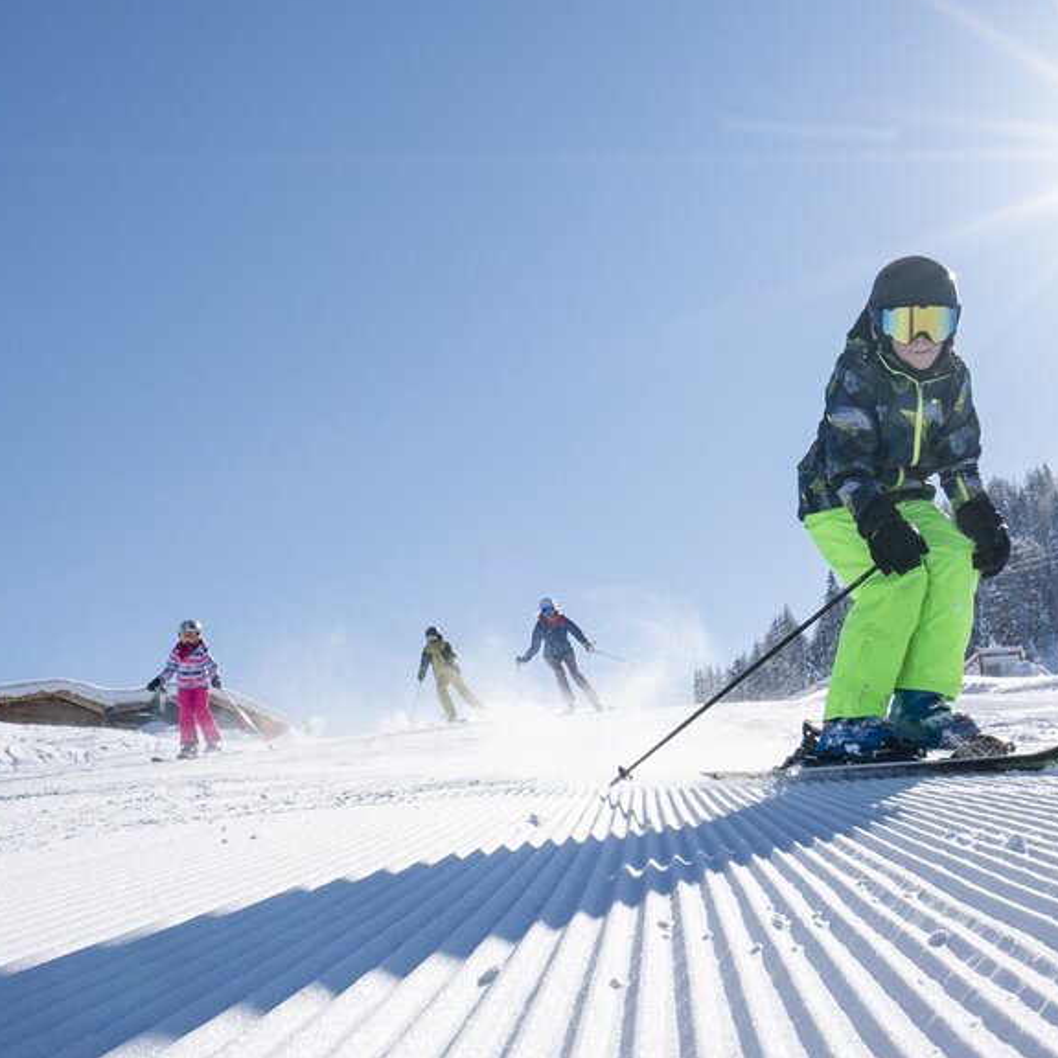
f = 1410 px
Relative to the camera, the green ski pant sits at a depth of 3.4 m.
The child skier @ (904,521) has a depth from the camera of 3.3 m.
The distance between the lens and the black ski @ (954,766) is 3.1 m.
